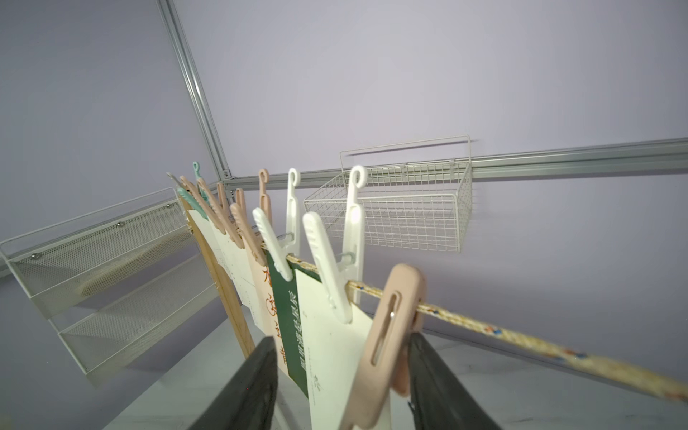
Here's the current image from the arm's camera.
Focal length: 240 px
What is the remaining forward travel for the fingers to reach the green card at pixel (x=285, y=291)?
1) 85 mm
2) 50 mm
1
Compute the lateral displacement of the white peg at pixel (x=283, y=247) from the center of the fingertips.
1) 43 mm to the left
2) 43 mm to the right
1
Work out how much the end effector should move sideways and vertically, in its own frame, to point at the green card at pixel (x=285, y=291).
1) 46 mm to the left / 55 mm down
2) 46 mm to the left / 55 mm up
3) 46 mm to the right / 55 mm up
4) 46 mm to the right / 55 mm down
1
